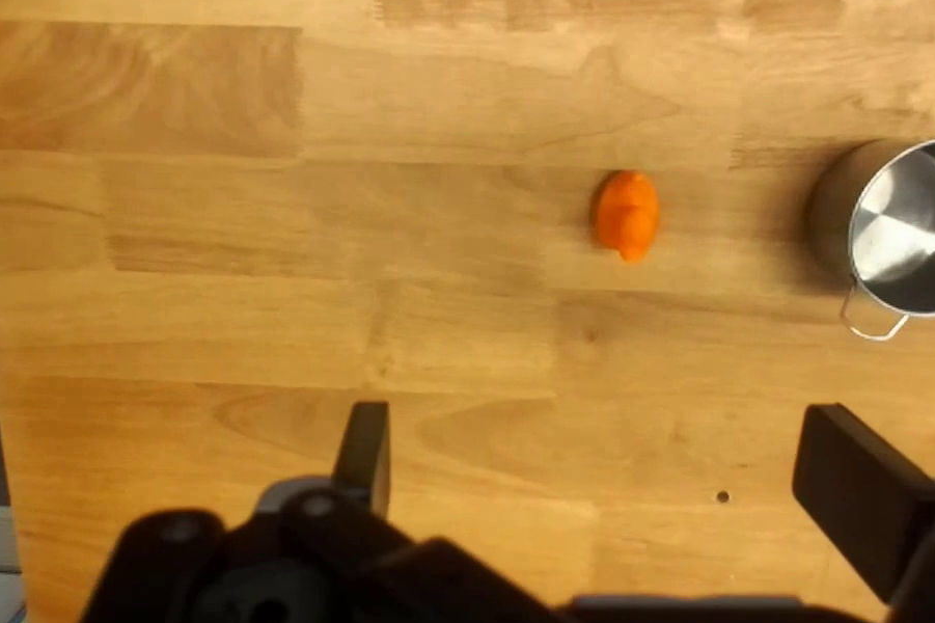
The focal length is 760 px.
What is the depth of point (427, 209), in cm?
49.7
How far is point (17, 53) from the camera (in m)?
0.483
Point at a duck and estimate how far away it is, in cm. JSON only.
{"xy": [628, 216], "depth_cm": 45.6}
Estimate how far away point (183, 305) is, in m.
0.530
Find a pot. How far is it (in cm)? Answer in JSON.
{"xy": [931, 232], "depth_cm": 46.7}
